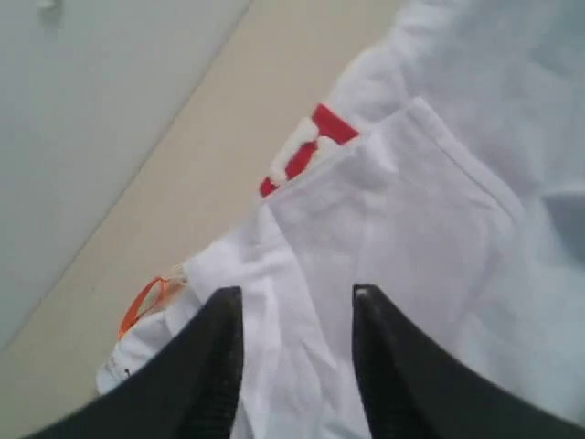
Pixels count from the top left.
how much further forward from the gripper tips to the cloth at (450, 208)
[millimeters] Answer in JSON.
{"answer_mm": 128}

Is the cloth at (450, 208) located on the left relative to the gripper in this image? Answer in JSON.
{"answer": false}

